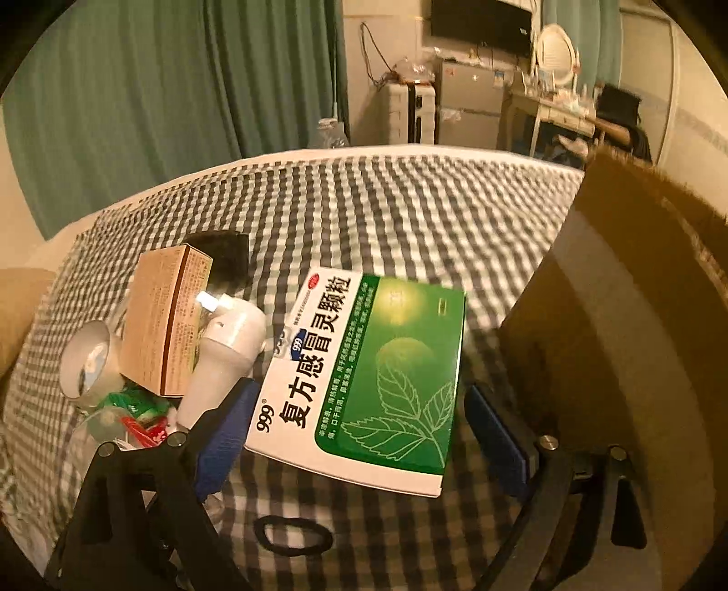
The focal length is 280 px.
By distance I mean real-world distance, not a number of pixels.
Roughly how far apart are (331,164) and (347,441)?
373 millimetres

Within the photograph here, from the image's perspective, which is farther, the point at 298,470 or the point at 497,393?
the point at 497,393

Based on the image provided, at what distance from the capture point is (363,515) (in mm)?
126

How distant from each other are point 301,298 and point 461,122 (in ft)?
5.485

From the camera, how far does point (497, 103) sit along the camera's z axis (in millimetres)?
1207

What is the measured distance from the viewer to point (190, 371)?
163mm

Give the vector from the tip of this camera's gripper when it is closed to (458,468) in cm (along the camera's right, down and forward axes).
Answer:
(5.5, 6.0, 1.0)

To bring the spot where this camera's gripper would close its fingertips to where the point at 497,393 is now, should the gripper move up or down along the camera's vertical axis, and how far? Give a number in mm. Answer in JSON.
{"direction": "down", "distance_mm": 22}

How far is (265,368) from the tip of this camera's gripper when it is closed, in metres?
0.092

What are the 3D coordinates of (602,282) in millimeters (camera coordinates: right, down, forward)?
(101, -10, 87)

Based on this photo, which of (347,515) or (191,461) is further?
(347,515)

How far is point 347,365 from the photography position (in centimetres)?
10.6

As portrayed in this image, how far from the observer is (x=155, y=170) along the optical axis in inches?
37.31

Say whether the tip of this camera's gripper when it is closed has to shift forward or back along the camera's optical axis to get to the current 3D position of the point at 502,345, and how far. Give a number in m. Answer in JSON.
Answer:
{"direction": "forward", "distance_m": 0.058}

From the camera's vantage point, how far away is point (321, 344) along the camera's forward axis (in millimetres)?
112

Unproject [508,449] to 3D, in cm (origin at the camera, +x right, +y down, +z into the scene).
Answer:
(4.4, 4.4, 6.9)

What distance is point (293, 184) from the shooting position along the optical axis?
1.111 ft

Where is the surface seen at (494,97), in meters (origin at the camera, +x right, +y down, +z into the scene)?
(0.764, -1.214, 1.177)

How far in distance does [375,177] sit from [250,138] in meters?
1.911

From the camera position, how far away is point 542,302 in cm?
13.6

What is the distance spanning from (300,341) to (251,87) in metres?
2.127

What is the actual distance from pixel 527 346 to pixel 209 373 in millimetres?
203

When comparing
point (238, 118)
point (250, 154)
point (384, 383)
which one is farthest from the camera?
point (250, 154)

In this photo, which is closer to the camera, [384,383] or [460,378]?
[384,383]

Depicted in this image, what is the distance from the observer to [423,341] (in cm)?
10.9

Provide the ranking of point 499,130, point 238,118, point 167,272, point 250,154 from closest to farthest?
point 167,272, point 499,130, point 238,118, point 250,154

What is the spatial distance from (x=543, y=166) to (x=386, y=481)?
53.5cm
